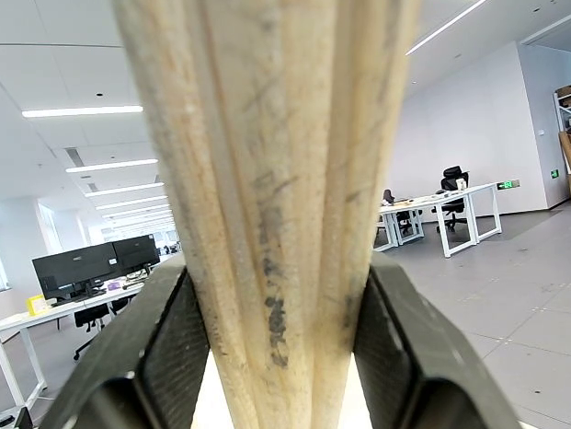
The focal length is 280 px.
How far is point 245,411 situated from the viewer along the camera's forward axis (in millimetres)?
82

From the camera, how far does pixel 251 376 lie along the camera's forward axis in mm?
77

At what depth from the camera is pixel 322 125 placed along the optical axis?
2.65 inches

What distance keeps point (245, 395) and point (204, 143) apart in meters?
0.07

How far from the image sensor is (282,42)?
0.213 feet

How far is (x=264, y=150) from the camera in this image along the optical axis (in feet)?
0.21

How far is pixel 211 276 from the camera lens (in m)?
0.06

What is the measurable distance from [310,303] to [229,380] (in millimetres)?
34

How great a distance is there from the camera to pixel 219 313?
0.222ft

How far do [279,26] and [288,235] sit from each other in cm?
4.5

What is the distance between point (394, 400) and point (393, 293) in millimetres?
24

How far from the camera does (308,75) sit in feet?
0.22

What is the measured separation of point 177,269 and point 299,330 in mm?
36

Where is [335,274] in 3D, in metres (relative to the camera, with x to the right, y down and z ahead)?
(0.012, 0.014, 0.065)

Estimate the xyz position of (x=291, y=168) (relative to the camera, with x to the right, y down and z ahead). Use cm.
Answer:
(0.1, -1.1, 6.5)

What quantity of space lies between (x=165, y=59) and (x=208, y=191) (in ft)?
0.10

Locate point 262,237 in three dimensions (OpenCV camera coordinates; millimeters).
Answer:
(-5, 5, 64)

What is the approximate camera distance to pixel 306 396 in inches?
3.12
